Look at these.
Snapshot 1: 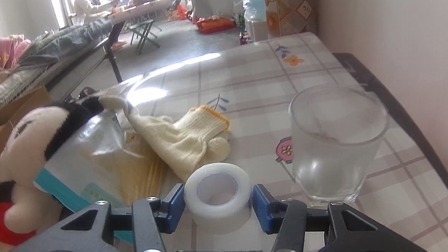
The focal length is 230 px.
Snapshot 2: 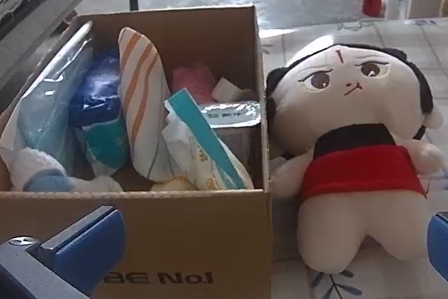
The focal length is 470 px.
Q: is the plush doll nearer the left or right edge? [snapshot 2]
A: right
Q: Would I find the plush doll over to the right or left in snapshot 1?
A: left
